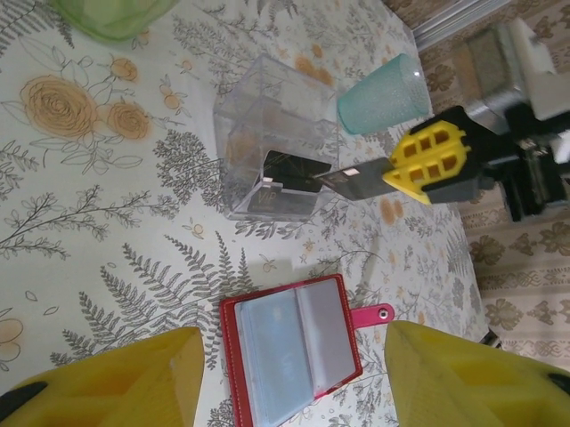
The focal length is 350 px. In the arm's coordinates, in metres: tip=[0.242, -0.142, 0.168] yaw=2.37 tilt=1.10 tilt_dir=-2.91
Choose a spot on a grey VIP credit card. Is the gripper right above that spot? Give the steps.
Grey VIP credit card: pixel (359, 181)
Where the gripper would land: (93, 350)
Offset right in the picture ≈ 0.143 m
Offset up in the picture ≈ 0.125 m
Picture right, in the arm's axes = (cos(yaw), sin(yaw)) = (cos(2.37), sin(2.37)) = (-0.717, 0.697)
Picture up, in the arm's axes = (-sin(yaw), cos(yaw)) = (-0.697, -0.717)
Move = offset right · picture right + offset up · picture up = 0.143 · (-0.717, 0.697) + 0.125 · (-0.697, -0.717) = (-0.190, 0.010) m
New position = tip + move = (0.242, -0.142) + (-0.190, 0.010) = (0.052, -0.132) m
Distance to move = √((-0.190)² + 0.010²) = 0.190 m
Lined up (within 0.02 m)? 0.190 ≥ 0.02, so no
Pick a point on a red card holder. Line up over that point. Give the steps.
Red card holder: pixel (367, 316)
Where the gripper would land: (93, 350)
Offset right in the picture ≈ 0.265 m
Offset up in the picture ≈ 0.037 m
Picture right, in the arm's axes = (cos(yaw), sin(yaw)) = (cos(2.37), sin(2.37)) = (-0.717, 0.697)
Picture up, in the arm's axes = (-sin(yaw), cos(yaw)) = (-0.697, -0.717)
Move = offset right · picture right + offset up · picture up = 0.265 · (-0.717, 0.697) + 0.037 · (-0.697, -0.717) = (-0.216, 0.158) m
New position = tip + move = (0.242, -0.142) + (-0.216, 0.158) = (0.026, 0.016) m
Distance to move = √((-0.216)² + 0.158²) = 0.268 m
Lined up before moving (within 0.02 m)? 0.268 ≥ 0.02, so no
